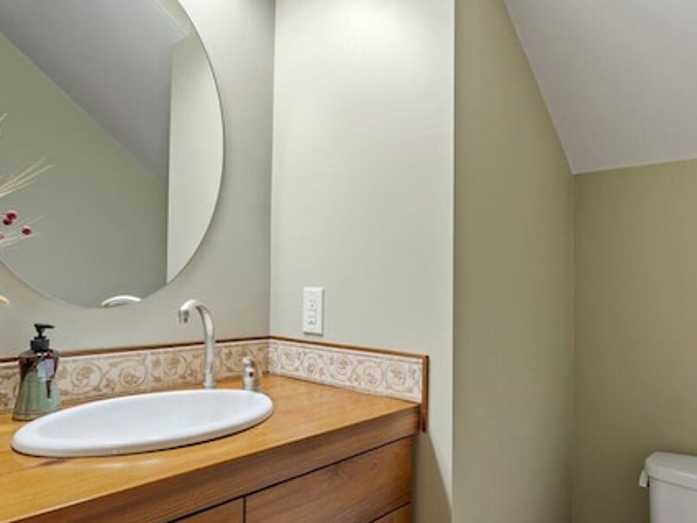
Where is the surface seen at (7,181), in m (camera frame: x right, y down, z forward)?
(-0.70, -0.17, 1.18)

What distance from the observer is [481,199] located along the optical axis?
1219 millimetres

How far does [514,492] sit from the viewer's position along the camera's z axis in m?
1.31

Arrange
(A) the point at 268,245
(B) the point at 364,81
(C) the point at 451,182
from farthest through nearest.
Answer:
(A) the point at 268,245 → (B) the point at 364,81 → (C) the point at 451,182

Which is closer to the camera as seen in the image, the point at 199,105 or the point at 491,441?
the point at 491,441

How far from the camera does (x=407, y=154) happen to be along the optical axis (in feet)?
4.04

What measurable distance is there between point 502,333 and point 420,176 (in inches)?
17.3

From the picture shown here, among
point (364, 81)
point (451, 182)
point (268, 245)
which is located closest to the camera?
point (451, 182)

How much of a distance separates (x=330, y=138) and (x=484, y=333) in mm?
654

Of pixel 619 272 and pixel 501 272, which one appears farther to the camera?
pixel 619 272

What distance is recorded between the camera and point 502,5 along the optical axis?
1.35 m

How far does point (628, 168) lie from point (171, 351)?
1.40m

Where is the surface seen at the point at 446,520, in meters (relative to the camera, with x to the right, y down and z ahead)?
(0.22, 0.56, 1.12)

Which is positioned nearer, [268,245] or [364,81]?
[364,81]

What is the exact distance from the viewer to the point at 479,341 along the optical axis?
3.95 feet

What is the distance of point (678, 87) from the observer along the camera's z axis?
1.30 meters

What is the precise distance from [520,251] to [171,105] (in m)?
0.99

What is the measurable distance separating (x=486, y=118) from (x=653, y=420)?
1.01 meters

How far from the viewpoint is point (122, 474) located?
773 millimetres

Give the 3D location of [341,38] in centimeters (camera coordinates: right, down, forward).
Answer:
(-1, -59, 142)

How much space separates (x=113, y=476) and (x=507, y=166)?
1066mm

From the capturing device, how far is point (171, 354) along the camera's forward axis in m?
1.37

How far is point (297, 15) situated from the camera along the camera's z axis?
1567mm
